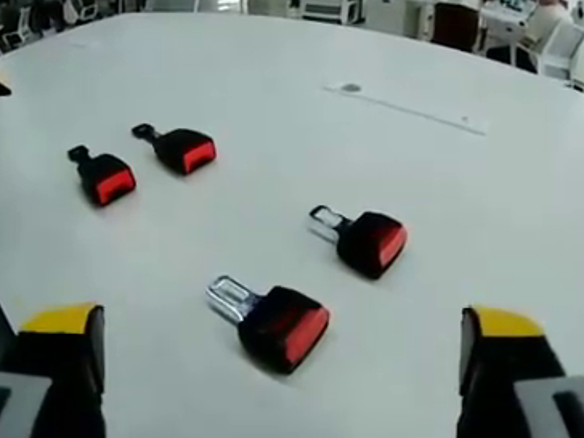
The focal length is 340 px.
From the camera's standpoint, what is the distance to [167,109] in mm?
501

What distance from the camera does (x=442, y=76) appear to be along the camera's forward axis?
67.5 cm

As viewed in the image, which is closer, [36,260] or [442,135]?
[36,260]

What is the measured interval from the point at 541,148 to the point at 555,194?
140 millimetres

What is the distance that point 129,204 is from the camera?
32.9 centimetres

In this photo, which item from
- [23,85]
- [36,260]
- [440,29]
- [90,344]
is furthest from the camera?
[440,29]

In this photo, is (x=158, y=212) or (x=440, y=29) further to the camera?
(x=440, y=29)

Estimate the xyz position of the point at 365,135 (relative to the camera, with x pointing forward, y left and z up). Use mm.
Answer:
(450, -102, 113)

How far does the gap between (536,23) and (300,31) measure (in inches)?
80.99

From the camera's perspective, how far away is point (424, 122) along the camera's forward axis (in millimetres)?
491

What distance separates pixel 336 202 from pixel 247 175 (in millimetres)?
104

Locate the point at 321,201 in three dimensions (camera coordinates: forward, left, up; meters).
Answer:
(0.346, -0.030, 0.018)

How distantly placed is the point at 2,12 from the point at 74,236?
18.477 ft

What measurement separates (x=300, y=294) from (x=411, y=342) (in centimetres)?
9.2

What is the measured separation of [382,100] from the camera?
54.6 centimetres

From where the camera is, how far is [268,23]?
1.057m

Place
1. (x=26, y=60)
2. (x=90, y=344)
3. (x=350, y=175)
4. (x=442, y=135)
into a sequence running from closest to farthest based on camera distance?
(x=90, y=344)
(x=350, y=175)
(x=442, y=135)
(x=26, y=60)

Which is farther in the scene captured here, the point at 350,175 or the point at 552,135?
the point at 552,135

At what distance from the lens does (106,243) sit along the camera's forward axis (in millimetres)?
287

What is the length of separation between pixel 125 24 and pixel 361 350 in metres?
1.533

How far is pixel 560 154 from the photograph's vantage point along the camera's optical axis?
17.23 inches

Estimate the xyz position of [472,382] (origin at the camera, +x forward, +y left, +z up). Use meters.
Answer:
(0.081, -0.053, -0.050)

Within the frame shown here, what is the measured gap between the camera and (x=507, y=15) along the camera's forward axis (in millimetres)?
2186
